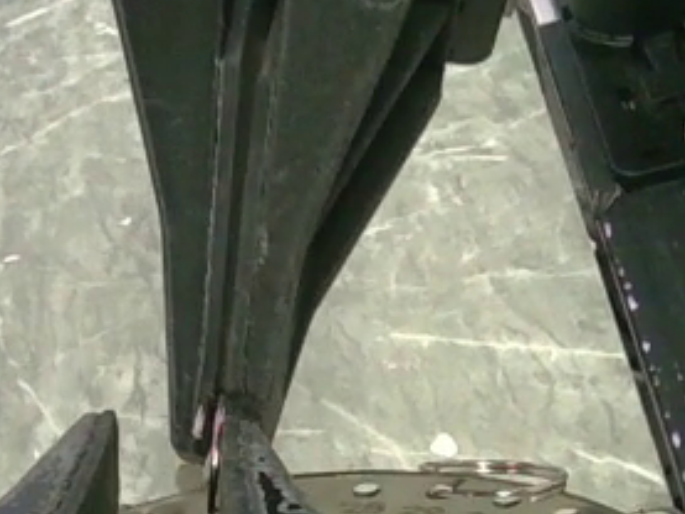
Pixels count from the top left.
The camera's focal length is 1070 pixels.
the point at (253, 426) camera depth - 5.6 inches
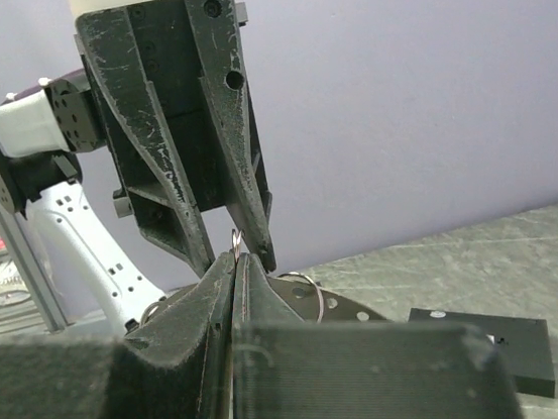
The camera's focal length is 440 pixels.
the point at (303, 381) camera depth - 1.2 inches
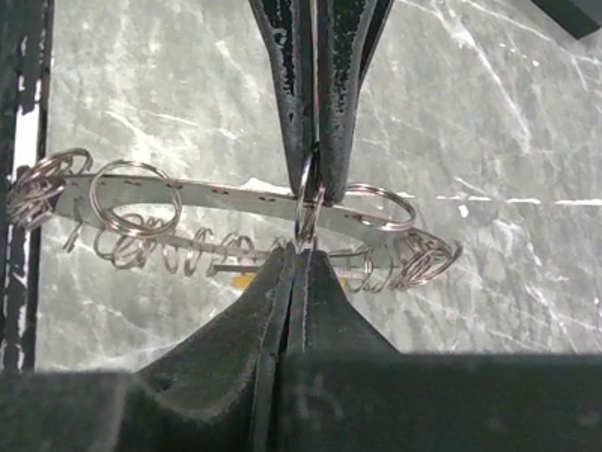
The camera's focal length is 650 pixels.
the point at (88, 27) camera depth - 14.1 inches
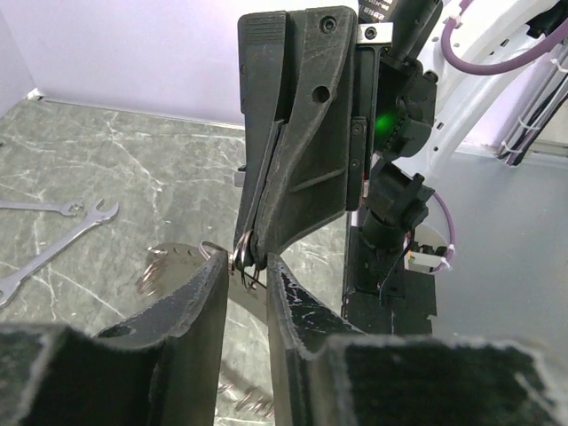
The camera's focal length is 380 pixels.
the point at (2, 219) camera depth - 22.6 inches
